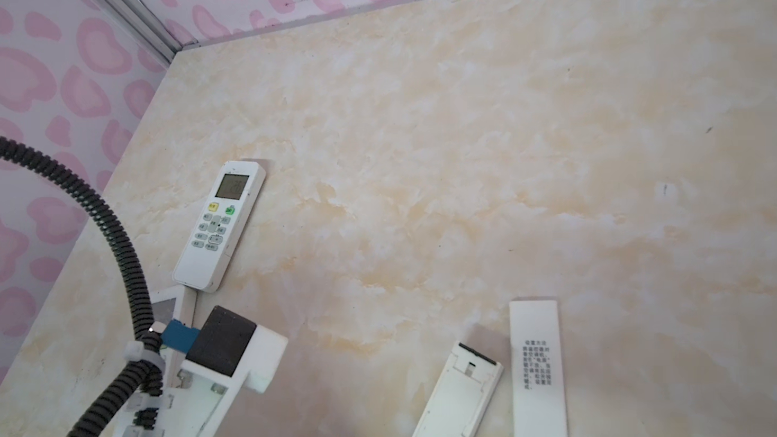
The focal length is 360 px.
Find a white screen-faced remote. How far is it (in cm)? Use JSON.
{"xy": [200, 270], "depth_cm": 33.9}
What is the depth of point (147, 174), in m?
0.466
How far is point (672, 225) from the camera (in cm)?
21.8
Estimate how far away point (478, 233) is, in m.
0.264
